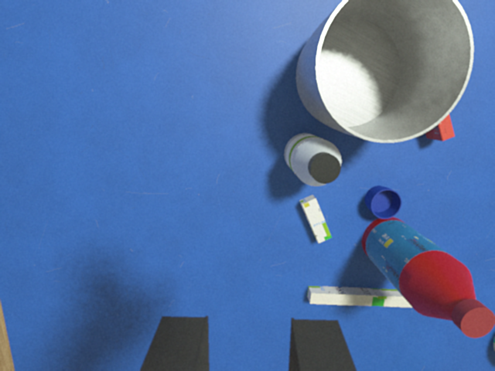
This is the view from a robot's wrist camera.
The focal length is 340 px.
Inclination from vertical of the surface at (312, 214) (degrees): 90
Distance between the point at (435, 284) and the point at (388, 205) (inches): 6
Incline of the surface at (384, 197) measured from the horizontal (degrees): 0
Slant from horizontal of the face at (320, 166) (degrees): 0
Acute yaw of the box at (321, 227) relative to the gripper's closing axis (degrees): 65
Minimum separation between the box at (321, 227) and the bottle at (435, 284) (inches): 2
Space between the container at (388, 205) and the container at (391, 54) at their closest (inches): 3
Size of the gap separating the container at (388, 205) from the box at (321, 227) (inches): 2
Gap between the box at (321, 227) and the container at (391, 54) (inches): 4
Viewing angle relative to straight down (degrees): 14
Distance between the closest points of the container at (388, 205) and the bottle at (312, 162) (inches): 3
